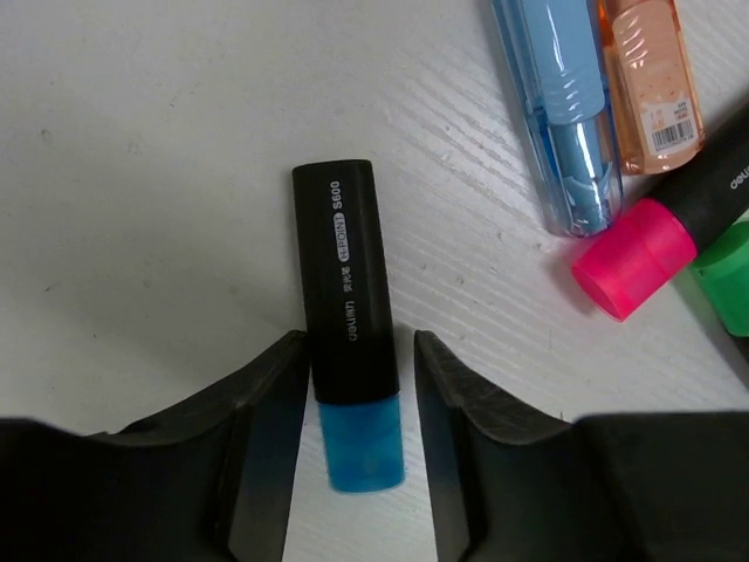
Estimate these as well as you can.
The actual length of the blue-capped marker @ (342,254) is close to 4.1in.
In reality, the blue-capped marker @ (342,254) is 1.0in wide.
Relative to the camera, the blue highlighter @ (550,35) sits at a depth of 5.0in.
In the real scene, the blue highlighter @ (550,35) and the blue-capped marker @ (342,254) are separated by 3.4in, point to point.
